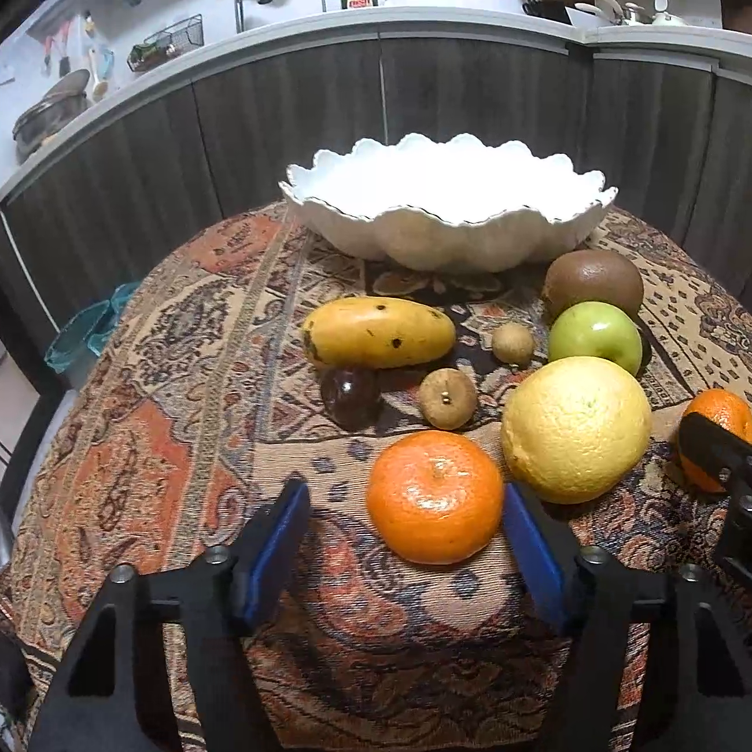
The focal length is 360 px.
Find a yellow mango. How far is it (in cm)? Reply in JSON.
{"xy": [369, 332], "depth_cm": 15.1}
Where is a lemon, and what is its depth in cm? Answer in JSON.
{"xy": [575, 429], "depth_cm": 9.9}
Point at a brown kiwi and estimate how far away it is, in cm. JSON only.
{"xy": [581, 275], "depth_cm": 16.9}
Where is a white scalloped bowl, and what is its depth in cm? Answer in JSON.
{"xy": [462, 205], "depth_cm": 32.6}
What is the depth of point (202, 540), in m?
0.12
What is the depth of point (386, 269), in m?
0.25
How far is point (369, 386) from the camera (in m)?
0.15
